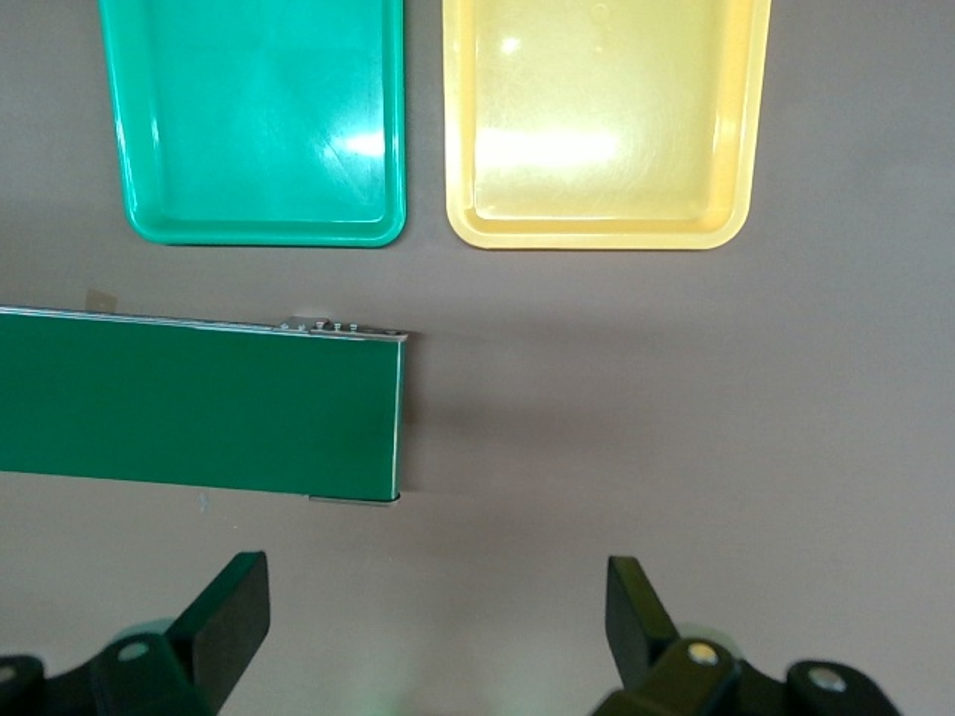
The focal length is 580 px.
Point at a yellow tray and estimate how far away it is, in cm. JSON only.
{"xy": [602, 120], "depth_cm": 51.0}
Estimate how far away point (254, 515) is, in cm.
60.6
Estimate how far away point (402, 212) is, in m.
0.514
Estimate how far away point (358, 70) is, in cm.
50.4
